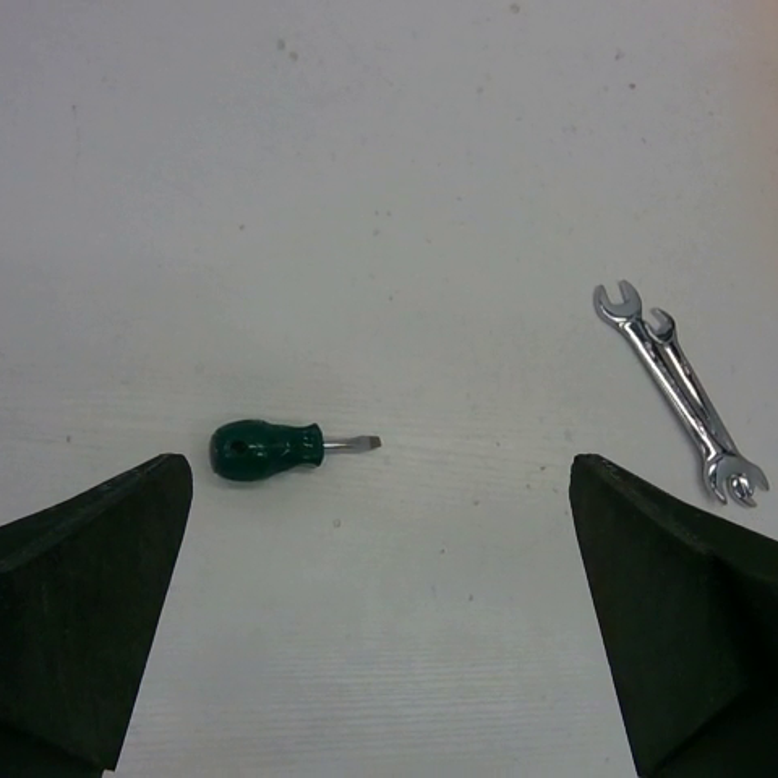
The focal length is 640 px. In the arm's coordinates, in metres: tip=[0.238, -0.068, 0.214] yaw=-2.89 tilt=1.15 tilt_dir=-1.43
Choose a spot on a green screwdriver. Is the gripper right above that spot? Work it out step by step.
Green screwdriver: pixel (253, 449)
Where the gripper would land: (301, 522)
Offset right in the picture ≈ -0.028 m
Offset up in the picture ≈ 0.035 m
Picture right, in the arm's axes = (cos(yaw), sin(yaw)) = (cos(-2.89), sin(-2.89)) = (-0.969, -0.249)
Picture up, in the arm's axes = (-sin(yaw), cos(yaw)) = (0.249, -0.969)
Move = offset right · picture right + offset up · picture up = -0.028 · (-0.969, -0.249) + 0.035 · (0.249, -0.969) = (0.036, -0.027) m
New position = tip + move = (0.238, -0.068) + (0.036, -0.027) = (0.274, -0.095) m
Distance to move = √(0.036² + (-0.027)²) = 0.045 m
Lined up (within 0.02 m)? 0.045 ≥ 0.02, so no
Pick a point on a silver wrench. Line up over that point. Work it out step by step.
Silver wrench: pixel (725, 465)
Where the gripper would land: (301, 522)
Offset right in the picture ≈ 0.278 m
Offset up in the picture ≈ 0.038 m
Picture right, in the arm's axes = (cos(yaw), sin(yaw)) = (cos(-2.89), sin(-2.89)) = (-0.969, -0.249)
Picture up, in the arm's axes = (-sin(yaw), cos(yaw)) = (0.249, -0.969)
Move = offset right · picture right + offset up · picture up = 0.278 · (-0.969, -0.249) + 0.038 · (0.249, -0.969) = (-0.260, -0.106) m
New position = tip + move = (0.238, -0.068) + (-0.260, -0.106) = (-0.022, -0.174) m
Distance to move = √((-0.260)² + (-0.106)²) = 0.281 m
Lined up before moving (within 0.02 m)? 0.281 ≥ 0.02, so no
